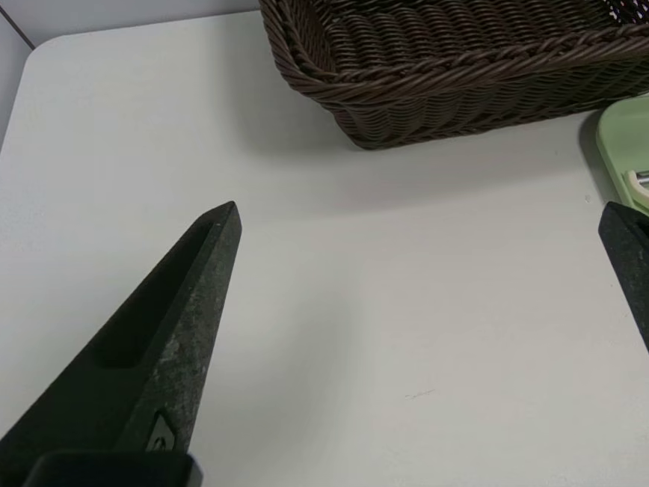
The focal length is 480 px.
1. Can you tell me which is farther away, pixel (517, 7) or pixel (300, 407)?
Pixel (517, 7).
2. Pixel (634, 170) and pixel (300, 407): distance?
Around 0.263 m.
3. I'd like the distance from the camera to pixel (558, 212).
Around 0.299 m.
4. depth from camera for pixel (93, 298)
Around 0.320 m.
